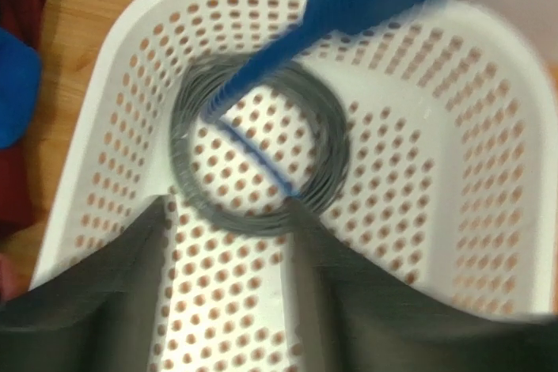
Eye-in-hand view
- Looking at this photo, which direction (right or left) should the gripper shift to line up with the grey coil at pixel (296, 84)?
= right
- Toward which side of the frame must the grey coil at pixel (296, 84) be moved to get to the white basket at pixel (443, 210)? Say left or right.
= right
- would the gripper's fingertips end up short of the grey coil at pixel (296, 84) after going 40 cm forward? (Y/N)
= N
